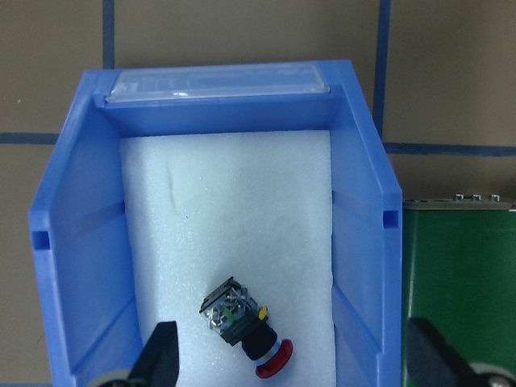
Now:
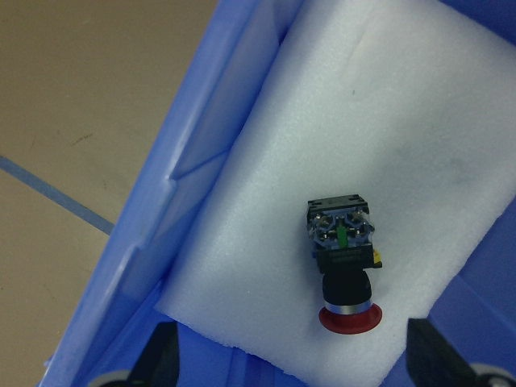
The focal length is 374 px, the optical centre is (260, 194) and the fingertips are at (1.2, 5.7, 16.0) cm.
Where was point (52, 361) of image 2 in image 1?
out of view
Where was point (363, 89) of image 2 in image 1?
[191, 211]
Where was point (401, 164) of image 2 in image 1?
[246, 240]
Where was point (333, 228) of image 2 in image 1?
[221, 314]
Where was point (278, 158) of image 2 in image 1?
[167, 284]
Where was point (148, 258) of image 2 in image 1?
out of view
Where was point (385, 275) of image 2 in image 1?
[286, 314]
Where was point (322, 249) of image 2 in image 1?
[223, 331]
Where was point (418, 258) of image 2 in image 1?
[299, 291]
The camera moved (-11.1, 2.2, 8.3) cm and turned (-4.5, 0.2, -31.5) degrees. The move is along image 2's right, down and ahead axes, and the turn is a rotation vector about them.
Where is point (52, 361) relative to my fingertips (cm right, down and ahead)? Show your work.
Same point in image 1: out of view, so can't triangulate
Estimated depth ≈ 15.3 cm
Right of the camera = (x - centre x) * depth / focal length = (52 - 260) * 15.3 / 374 = -8.5 cm
Down from the camera = (y - centre y) * depth / focal length = (361 - 194) * 15.3 / 374 = 6.8 cm
Offset = (right, down, depth) - fingertips = (-8.5, 6.8, 15.3) - (1.2, 5.7, 16.0) = (-9.7, 1.1, -0.7) cm
Is that point where the fingertips would close? no
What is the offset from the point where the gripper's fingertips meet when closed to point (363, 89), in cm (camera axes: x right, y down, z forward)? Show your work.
Same point in image 1: (191, 211)
Lens distortion: small
With the camera's turn undone = (191, 211) rotated by (4.5, -0.2, 31.5) degrees = (199, 144)
Disparity in x = 199 - 363 = -164 px
Pixels from centre = 199 - 260 = -61 px
Depth = (focal length * move right - pixels from centre * move ahead) / disparity = (374 * (-11.1) - (-61) * 8.3) / (-164) = (-4151.4 - (-506.3)) / (-164) = -3645.1 / (-164) = 22.2 cm
Right of the camera = (x - centre x) * depth / focal length = (363 - 260) * 22.2 / 374 = 6.1 cm
Down from the camera = (y - centre y) * depth / focal length = (89 - 194) * 22.2 / 374 = -6.2 cm
Offset = (right, down, depth) - fingertips = (6.1, -6.2, 22.2) - (1.2, 5.7, 16.0) = (4.9, -11.9, 6.2) cm
Is that point where the fingertips would close? no
